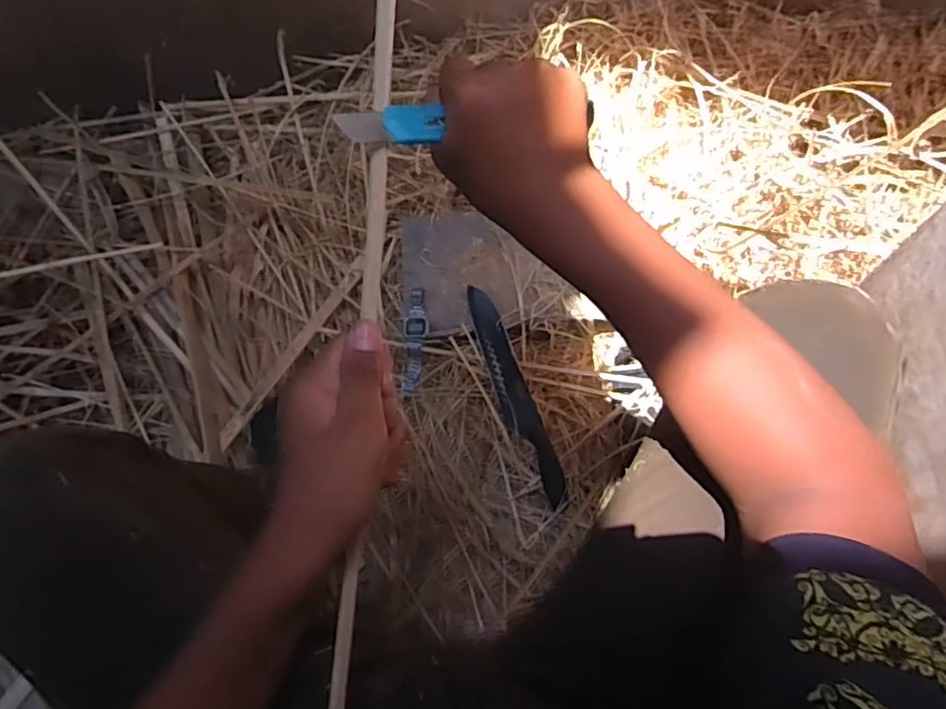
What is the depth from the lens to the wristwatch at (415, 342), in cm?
85.6
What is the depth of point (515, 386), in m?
0.805
